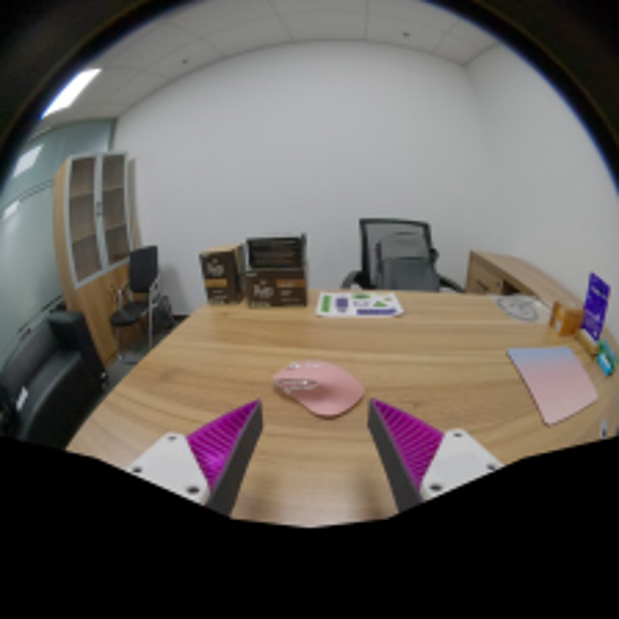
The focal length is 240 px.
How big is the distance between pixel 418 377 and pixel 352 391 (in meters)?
0.102

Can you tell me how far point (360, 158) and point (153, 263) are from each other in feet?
6.430

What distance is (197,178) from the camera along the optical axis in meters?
1.713

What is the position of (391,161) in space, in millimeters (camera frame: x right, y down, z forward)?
(573, -1041, 1411)

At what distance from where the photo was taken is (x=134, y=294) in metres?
2.117

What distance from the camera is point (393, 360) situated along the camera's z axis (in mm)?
349

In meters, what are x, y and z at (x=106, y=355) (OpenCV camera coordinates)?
(-1.982, 0.451, 1.669)

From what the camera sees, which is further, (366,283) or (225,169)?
(225,169)

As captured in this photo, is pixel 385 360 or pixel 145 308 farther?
pixel 145 308

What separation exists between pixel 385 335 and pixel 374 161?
152.7cm

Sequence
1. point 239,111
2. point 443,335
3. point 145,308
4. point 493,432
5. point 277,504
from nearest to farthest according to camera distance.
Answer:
point 277,504, point 493,432, point 443,335, point 239,111, point 145,308

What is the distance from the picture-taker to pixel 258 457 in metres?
0.211

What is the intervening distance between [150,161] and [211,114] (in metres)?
0.855

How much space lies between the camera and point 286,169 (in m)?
1.577

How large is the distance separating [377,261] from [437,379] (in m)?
1.006

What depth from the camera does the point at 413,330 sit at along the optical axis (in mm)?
425

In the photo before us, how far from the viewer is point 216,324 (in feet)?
1.621

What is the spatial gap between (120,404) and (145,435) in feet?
0.302

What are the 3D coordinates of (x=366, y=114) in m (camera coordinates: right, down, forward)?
(0.407, -1.407, 1.284)

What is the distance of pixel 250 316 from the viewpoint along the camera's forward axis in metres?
0.524

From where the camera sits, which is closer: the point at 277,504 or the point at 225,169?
the point at 277,504

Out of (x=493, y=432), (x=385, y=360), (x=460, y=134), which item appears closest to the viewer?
(x=493, y=432)

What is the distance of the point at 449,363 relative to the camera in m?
0.324
